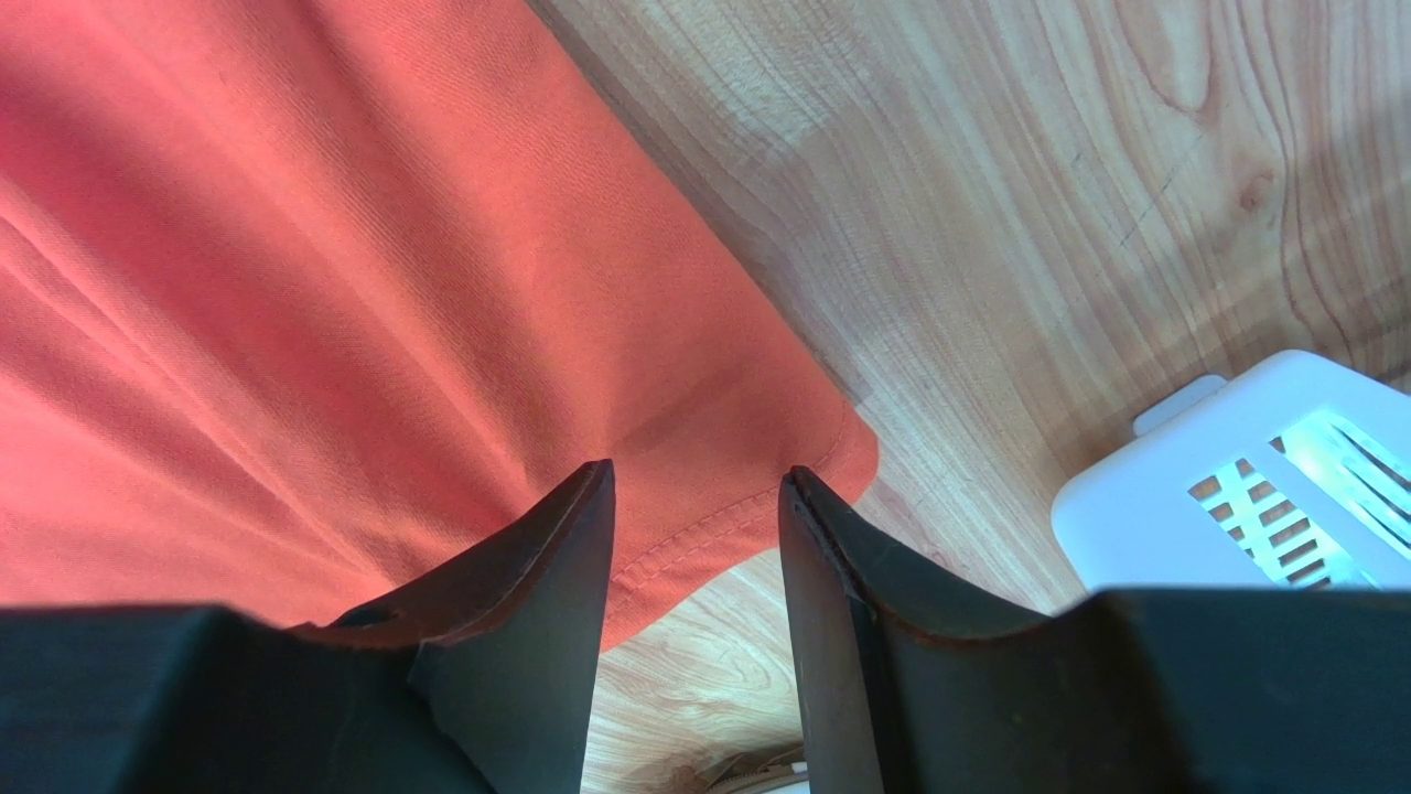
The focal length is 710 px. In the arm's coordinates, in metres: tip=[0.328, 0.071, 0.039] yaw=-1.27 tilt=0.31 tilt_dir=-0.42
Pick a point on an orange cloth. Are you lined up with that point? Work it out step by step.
Orange cloth: at (375, 296)
Spot straight below the gripper: (675, 416)
Offset right in the image ≈ -0.057 m
Offset up in the image ≈ 0.036 m
Image right, in the arm's axes = (cos(yaw), sin(yaw)) = (cos(-1.27), sin(-1.27)) = (0.296, -0.955)
Image up, in the arm's axes = (-sin(yaw), cos(yaw)) = (0.955, 0.296)
Move = offset right × image right + offset up × image up = -0.057 × (0.296, -0.955) + 0.036 × (0.955, 0.296) = (0.018, 0.065) m
New position = tip + move = (0.328, 0.071) + (0.018, 0.065) = (0.346, 0.136) m
Distance to move = √(0.018² + 0.065²) = 0.067 m
Lined up (within 0.02 m)? 0.067 ≥ 0.02, so no
